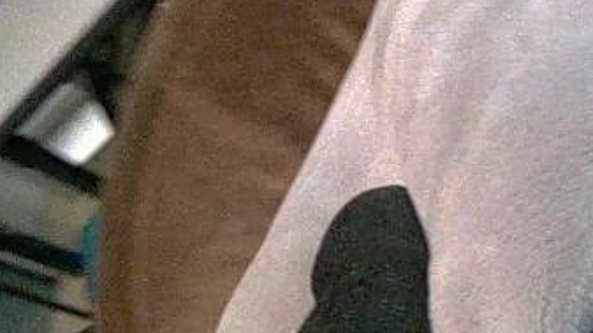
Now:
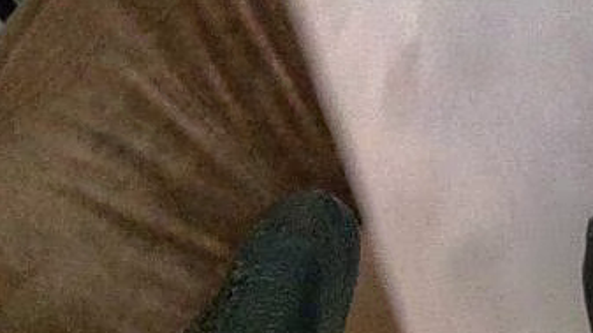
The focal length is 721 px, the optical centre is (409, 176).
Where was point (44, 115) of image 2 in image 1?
[204, 263]
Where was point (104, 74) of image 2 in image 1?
[247, 194]
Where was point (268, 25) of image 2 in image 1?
hidden
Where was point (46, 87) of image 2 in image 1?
[193, 232]
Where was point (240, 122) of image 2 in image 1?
hidden
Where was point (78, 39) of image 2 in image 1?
[204, 168]
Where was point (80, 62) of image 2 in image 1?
[217, 191]
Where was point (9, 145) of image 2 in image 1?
[182, 310]
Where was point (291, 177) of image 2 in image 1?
hidden
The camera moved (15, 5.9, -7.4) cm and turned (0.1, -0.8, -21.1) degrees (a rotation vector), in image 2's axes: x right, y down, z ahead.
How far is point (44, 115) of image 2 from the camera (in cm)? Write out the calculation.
In image 1: (204, 263)
Lens distortion: small
With the camera's turn undone = (204, 263) rotated by (-0.1, 0.8, 21.1) degrees = (197, 186)
Disparity in x = 197 − 44 = 153 px
Pixels from centre = 197 − 409 = -212 px
Depth = (focal length × move right − pixels from centre × move ahead) ÷ disparity = (721 × 15 − (-212) × (-7.4)) ÷ 153 = (10815 − 1568.8) ÷ 153 = 9246.2 ÷ 153 = 60.4 cm
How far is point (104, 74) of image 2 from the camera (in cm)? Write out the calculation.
In image 1: (247, 194)
Lens distortion: small
With the camera's turn undone = (247, 194) rotated by (-0.1, 0.8, 21.1) degrees = (261, 138)
Disparity in x = 261 − 104 = 157 px
Pixels from centre = 261 − 409 = -148 px
Depth = (focal length × move right − pixels from centre × move ahead) ÷ disparity = (721 × 15 − (-148) × (-7.4)) ÷ 157 = (10815 − 1095.2) ÷ 157 = 9719.8 ÷ 157 = 61.9 cm
